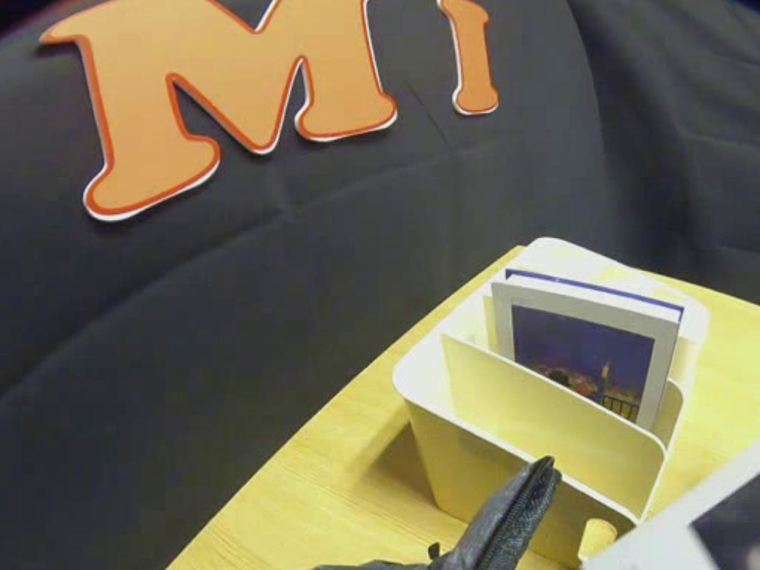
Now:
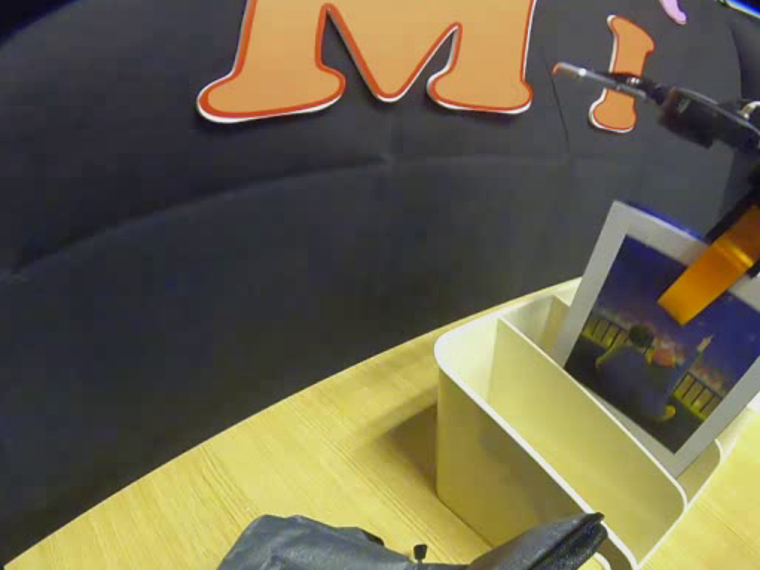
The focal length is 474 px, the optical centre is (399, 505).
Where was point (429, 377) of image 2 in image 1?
[393, 400]
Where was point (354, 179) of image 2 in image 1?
[259, 239]
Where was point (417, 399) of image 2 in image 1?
[390, 423]
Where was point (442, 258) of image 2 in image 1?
[364, 286]
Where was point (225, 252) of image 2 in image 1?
[166, 342]
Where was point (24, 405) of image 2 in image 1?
[33, 534]
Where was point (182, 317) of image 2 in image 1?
[149, 414]
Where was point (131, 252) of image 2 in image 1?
[81, 368]
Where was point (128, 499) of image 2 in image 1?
out of view
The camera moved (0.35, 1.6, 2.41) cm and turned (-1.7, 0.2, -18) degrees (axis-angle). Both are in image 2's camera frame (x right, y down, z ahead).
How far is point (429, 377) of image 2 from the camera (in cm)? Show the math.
In image 1: (393, 400)
Lens distortion: too large to triangulate
Depth by eye: about 63.3 cm
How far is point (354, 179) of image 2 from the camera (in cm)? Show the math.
In image 1: (259, 239)
Lens distortion: too large to triangulate
Depth by eye: about 34.9 cm
